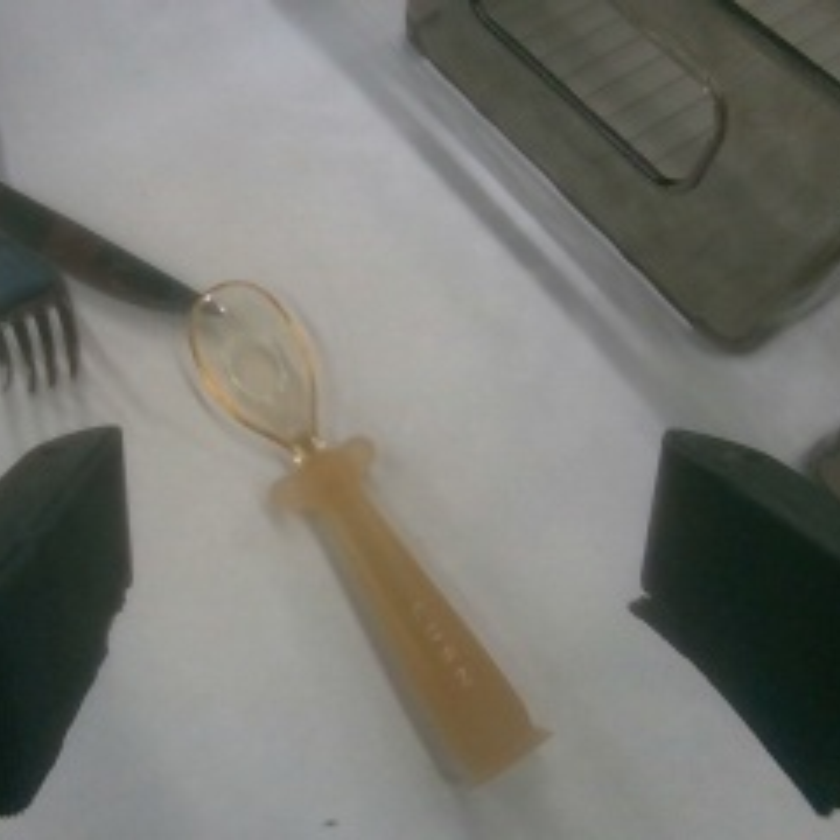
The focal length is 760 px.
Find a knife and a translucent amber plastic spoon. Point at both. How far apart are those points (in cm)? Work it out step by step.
Knife: pixel (1, 208), depth ≈ 22.2 cm
Translucent amber plastic spoon: pixel (250, 344), depth ≈ 20.6 cm
Difference across the image ≈ 8.5 cm
Depth difference = 22.2 − 20.6 = 1.6 cm
Distance = √(difference across the image² + depth difference²) = √(8.5² + 1.6²) = 8.6 cm
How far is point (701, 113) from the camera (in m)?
0.16
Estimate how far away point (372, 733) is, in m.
0.17
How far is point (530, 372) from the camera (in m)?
0.20
